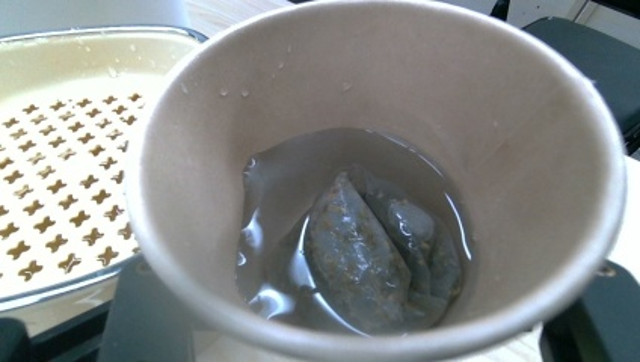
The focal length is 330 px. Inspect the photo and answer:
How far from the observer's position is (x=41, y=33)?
6.34 inches

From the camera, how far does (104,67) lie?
0.572 feet

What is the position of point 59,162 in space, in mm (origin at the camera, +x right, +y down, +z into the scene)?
(-115, -9, 145)

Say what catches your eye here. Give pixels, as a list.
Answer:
- wet tea bag [363, 257]
- cup [378, 172]

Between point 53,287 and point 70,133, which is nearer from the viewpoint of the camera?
point 53,287

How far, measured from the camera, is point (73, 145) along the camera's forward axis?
0.151 m

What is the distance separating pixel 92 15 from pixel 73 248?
0.175 metres

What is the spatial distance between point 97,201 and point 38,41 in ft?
0.309

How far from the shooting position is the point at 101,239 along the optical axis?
12.3cm

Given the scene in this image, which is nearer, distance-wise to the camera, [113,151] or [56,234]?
[56,234]

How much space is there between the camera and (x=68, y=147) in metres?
0.150

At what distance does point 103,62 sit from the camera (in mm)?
173

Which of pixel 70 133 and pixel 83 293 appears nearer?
pixel 83 293

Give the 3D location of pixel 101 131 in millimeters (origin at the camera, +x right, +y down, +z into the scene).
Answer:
(-105, -24, 157)

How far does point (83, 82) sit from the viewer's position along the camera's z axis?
0.175m

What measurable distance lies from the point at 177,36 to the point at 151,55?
1.9 centimetres

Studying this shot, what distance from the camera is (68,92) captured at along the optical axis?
17.2 centimetres
